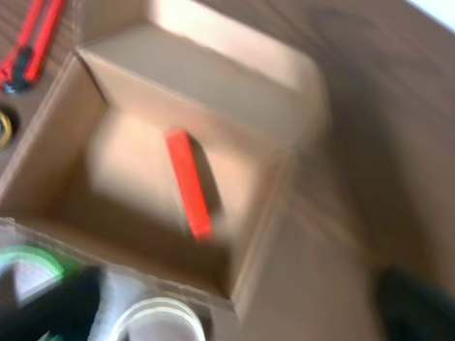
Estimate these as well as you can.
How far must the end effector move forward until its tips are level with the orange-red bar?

Approx. 0.23 meters

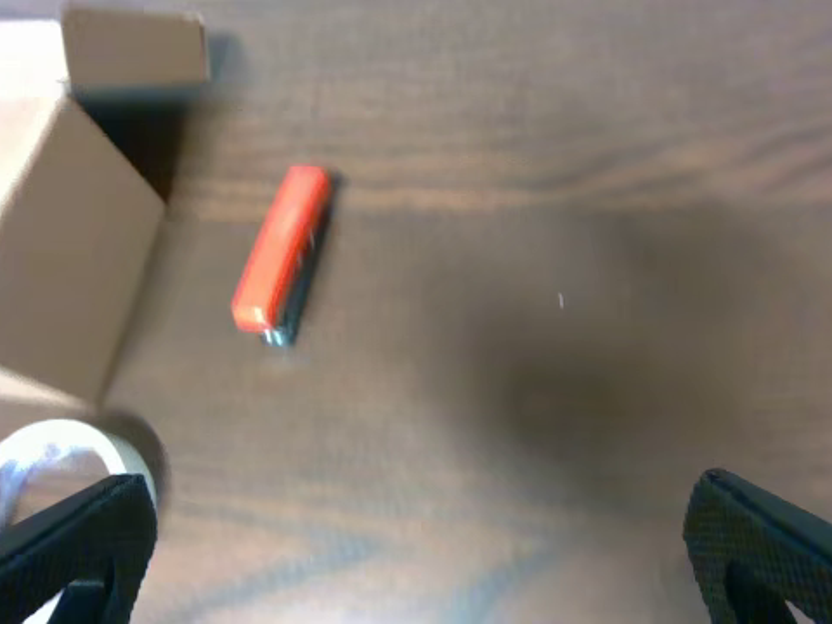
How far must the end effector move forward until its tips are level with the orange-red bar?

Approx. 0.22 meters

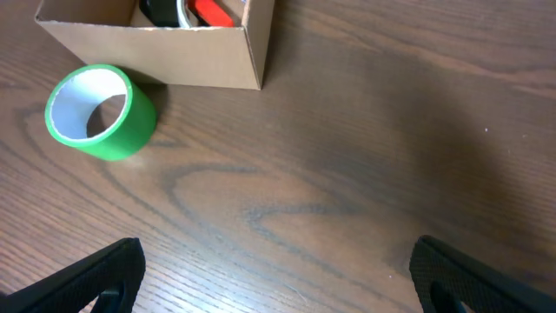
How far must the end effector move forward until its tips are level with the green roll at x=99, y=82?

Approx. 0.24 meters

